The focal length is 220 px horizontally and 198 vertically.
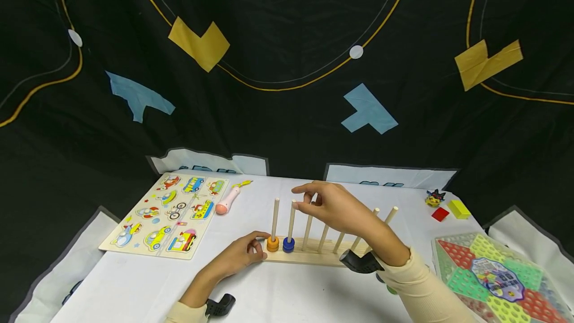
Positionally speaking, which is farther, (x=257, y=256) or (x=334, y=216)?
(x=257, y=256)

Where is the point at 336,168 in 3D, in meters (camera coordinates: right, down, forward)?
(0.142, 0.028, 0.716)

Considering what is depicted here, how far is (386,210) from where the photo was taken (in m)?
0.683

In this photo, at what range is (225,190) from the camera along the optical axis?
27.07 inches

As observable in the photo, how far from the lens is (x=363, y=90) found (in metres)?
0.511

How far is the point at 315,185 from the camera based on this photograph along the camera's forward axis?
0.372 meters

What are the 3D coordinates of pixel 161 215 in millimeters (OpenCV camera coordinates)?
(-361, 168, 598)

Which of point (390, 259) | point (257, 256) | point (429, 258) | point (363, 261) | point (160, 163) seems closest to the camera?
point (390, 259)

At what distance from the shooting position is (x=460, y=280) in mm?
506

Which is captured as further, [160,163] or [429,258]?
[160,163]

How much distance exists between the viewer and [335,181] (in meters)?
0.757

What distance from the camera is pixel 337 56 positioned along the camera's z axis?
0.456m

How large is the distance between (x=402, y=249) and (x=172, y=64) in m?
0.571

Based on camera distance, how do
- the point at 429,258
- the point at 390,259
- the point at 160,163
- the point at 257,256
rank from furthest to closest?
the point at 160,163
the point at 429,258
the point at 257,256
the point at 390,259

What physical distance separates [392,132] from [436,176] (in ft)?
0.904

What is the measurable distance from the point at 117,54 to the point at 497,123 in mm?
913

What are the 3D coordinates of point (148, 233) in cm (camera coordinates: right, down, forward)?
(-36.3, 20.4, 54.8)

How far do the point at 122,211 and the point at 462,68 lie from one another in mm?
903

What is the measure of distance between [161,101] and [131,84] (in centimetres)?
6.7

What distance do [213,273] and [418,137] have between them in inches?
24.21

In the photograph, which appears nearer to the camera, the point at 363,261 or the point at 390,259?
the point at 390,259

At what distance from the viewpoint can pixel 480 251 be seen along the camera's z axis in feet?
1.851

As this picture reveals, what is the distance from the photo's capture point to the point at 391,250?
303 millimetres
